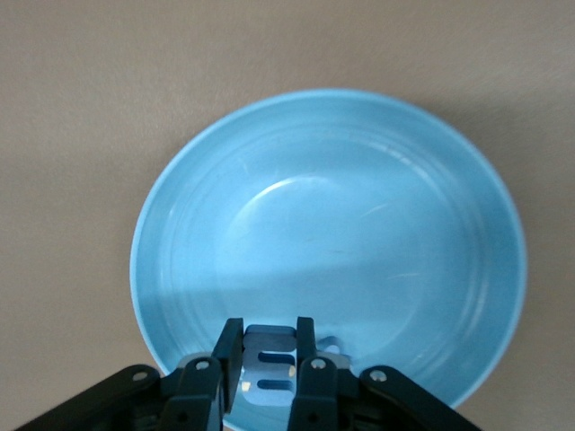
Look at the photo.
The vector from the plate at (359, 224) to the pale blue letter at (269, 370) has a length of 0.087 metres.
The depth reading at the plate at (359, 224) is 0.187 metres.
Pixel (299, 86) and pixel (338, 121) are 0.029 metres apart.
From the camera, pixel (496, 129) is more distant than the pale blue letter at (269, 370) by 0.036 metres.
